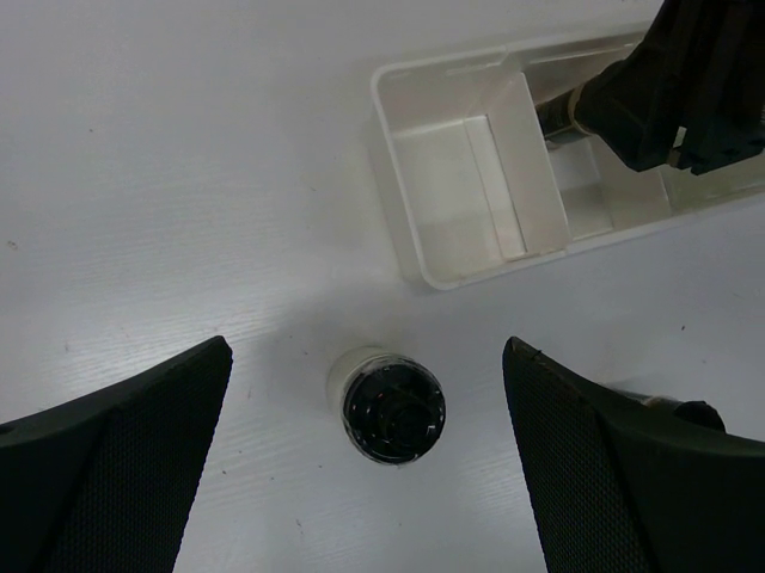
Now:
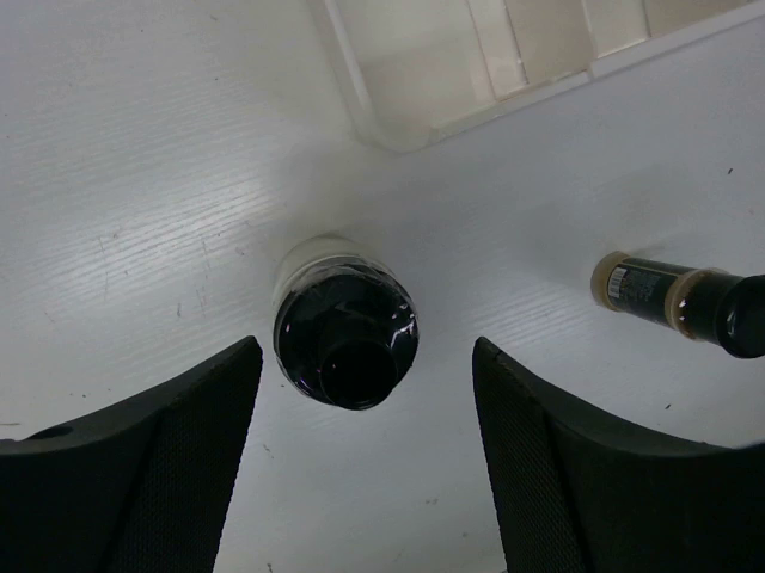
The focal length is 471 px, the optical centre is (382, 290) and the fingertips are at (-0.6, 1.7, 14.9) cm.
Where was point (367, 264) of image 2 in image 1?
[413, 362]
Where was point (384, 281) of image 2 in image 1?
[426, 372]
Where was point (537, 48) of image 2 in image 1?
[533, 229]
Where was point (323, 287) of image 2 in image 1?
[384, 371]
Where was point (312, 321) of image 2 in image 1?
[373, 397]
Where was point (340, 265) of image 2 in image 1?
[395, 358]
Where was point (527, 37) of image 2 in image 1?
[527, 222]
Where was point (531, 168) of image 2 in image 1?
[529, 312]
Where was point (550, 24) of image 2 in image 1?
[541, 216]
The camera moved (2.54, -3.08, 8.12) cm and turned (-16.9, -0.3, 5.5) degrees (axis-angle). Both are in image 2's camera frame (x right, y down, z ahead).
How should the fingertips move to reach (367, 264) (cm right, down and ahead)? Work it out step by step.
Same point in image 1: (413, 362)
Lens distortion: small
Without the rotation = (413, 362) rotated by (16.9, 0.3, -5.5) degrees = (416, 219)
Shift in x = 416 - 367 = 49 px
Pixels from centre = 416 - 382 = 34 px
Depth = (focal length * move right - pixels from centre * move ahead) / shift = (471 * 2.54 - 34 * 8.12) / 49 = (1196.34 - 276.08) / 49 = 920.26 / 49 = 18.8 cm
Right of the camera = (x - centre x) * depth / focal length = (367 - 382) * 18.8 / 471 = -0.6 cm
Down from the camera = (y - centre y) * depth / focal length = (264 - 290) * 18.8 / 471 = -1.0 cm
Offset = (right, down, depth) - fingertips = (-0.6, -1.0, 18.8) - (-0.6, 1.7, 14.9) = (0.0, -2.7, 3.9) cm
Between the fingers? no
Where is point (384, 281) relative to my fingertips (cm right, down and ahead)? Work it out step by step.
Same point in image 1: (426, 372)
Lens distortion: small
Without the rotation = (426, 372) rotated by (16.9, 0.3, -5.5) degrees = (429, 227)
Shift in y = 227 - 281 = -54 px
Pixels from centre = 227 - 290 = -63 px
Depth = (focal length * move down - pixels from centre * move ahead) / shift = (471 * (-3.08) - (-63) * 8.12) / (-54) = (-1450.68 - (-511.56)) / (-54) = -939.12 / (-54) = 17.4 cm
Right of the camera = (x - centre x) * depth / focal length = (384 - 382) * 17.4 / 471 = 0.1 cm
Down from the camera = (y - centre y) * depth / focal length = (281 - 290) * 17.4 / 471 = -0.3 cm
Offset = (right, down, depth) - fingertips = (0.1, -0.3, 17.4) - (-0.6, 1.7, 14.9) = (0.7, -2.0, 2.5) cm
Between the fingers? no
